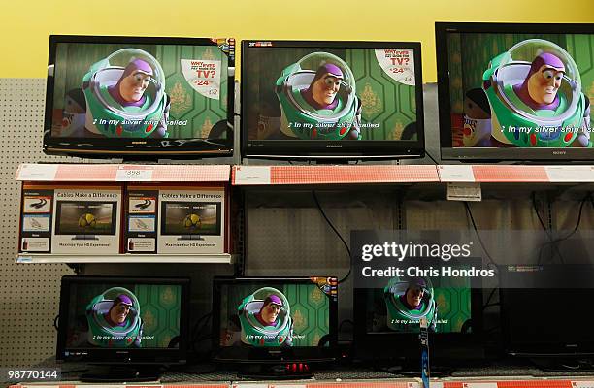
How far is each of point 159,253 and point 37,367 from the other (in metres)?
0.54

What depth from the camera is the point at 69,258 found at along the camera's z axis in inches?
64.2

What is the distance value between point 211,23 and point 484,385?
1.99m

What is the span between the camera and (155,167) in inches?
65.6

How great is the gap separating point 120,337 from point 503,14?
229cm

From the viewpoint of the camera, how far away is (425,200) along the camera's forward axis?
6.88 feet

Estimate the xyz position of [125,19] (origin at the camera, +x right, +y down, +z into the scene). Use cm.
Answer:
(-83, -84, 262)

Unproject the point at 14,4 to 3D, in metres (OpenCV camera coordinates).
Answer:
(-1.36, -0.91, 2.62)

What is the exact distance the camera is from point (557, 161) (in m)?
1.87

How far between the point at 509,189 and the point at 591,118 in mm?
383

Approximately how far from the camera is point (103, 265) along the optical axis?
2.03 meters

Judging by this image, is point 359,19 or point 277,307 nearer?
point 277,307

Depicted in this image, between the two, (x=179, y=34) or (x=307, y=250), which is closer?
(x=307, y=250)

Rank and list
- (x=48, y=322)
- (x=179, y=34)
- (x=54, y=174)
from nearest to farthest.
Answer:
(x=54, y=174), (x=48, y=322), (x=179, y=34)

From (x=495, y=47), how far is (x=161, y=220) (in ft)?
4.16

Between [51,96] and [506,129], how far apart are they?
152 centimetres

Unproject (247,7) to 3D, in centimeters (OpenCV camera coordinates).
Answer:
(-24, -91, 265)

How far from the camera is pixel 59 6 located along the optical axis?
2.63 meters

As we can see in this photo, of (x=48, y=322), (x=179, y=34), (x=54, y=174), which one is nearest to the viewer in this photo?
(x=54, y=174)

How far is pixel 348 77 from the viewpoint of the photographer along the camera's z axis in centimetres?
186

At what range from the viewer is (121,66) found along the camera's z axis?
1844mm

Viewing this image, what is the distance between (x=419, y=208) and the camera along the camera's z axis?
2.09 m
